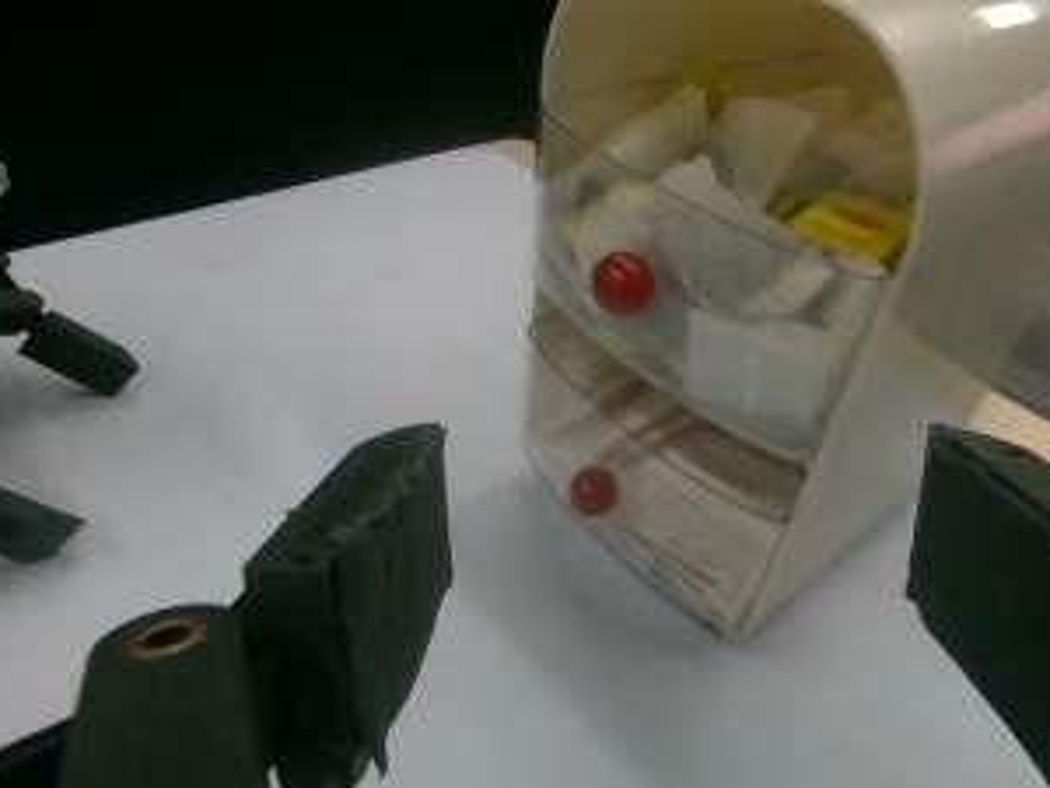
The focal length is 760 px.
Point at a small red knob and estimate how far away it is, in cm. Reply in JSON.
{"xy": [621, 271], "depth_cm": 21.0}
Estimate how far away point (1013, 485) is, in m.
0.080
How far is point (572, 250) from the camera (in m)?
0.228
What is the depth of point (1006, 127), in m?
0.179
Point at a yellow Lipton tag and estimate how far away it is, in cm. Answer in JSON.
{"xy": [845, 218], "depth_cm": 22.1}
